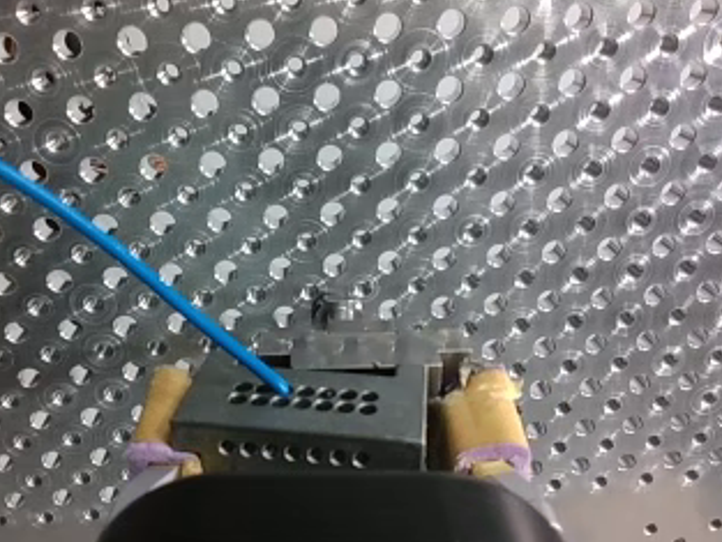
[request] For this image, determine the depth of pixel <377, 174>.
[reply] Approx. 24 centimetres
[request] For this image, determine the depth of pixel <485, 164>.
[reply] Approx. 24 centimetres
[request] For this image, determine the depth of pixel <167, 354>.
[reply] Approx. 26 centimetres
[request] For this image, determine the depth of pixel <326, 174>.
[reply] Approx. 24 centimetres
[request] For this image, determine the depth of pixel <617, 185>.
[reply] Approx. 25 centimetres
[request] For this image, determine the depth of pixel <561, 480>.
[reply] Approx. 30 centimetres
